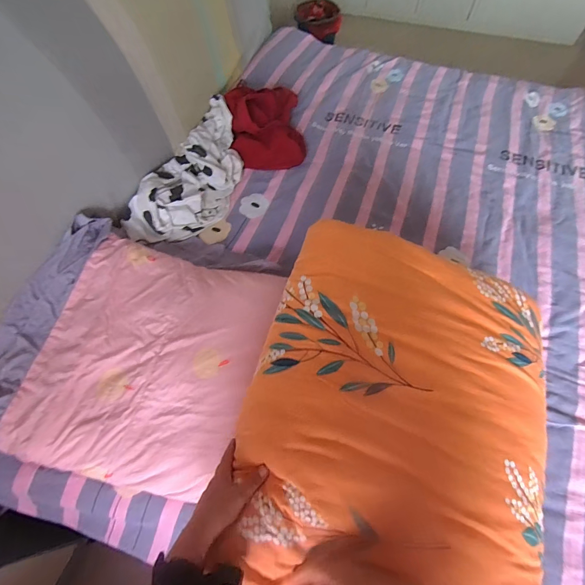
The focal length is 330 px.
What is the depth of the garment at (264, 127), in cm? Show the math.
Endpoints: (265, 87), (265, 170)
Physical size ≈ 25.7 cm
Apparent size = 170 − 87 = 83 px
Depth = focal length × physical size ÷ apparent size = 330 × 25.7 ÷ 83 = 102.2 cm
